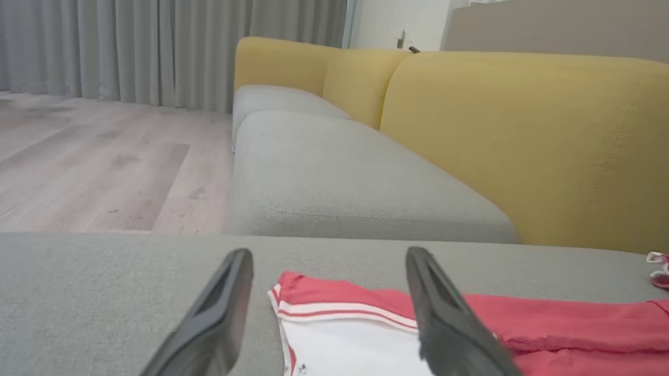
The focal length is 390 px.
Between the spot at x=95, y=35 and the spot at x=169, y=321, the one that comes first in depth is the spot at x=169, y=321.
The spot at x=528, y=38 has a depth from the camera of 1.34 m.
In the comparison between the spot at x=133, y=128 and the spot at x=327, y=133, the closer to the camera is the spot at x=327, y=133.
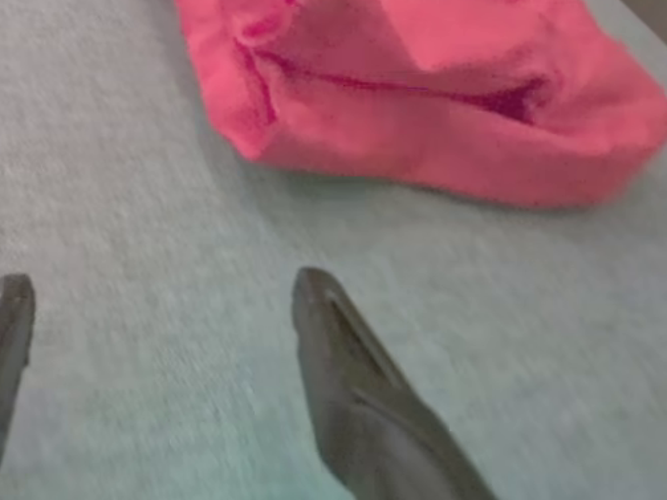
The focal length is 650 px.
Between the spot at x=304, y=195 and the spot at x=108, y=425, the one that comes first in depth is the spot at x=108, y=425.
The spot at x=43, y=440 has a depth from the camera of 0.12 m.
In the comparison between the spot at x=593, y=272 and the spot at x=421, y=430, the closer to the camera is the spot at x=421, y=430.
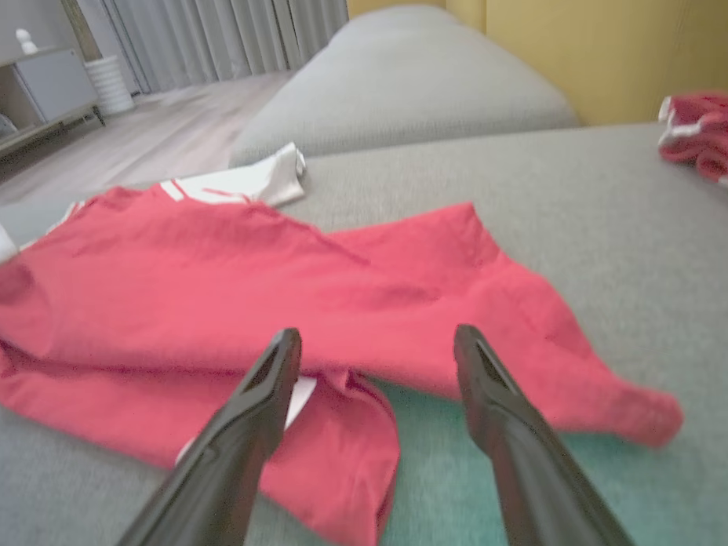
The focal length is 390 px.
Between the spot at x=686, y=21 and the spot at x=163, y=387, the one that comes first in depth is the spot at x=163, y=387.
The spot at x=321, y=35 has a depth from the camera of 3.26 m.
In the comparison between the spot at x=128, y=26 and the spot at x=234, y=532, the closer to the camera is the spot at x=234, y=532.
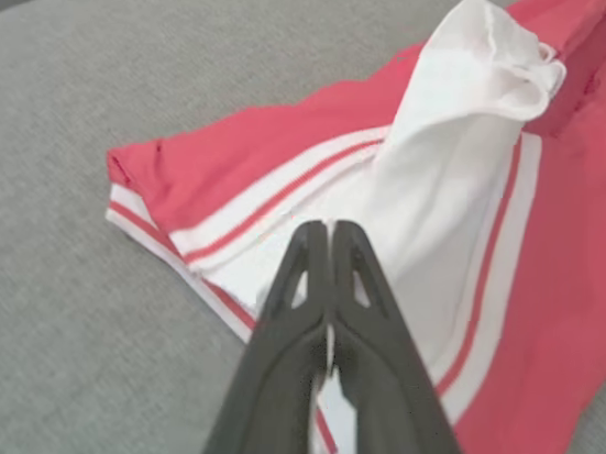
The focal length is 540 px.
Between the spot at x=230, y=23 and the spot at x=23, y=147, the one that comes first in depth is the spot at x=23, y=147.
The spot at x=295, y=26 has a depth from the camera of 0.28 m.
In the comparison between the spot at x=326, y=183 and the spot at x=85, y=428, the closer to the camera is the spot at x=85, y=428.
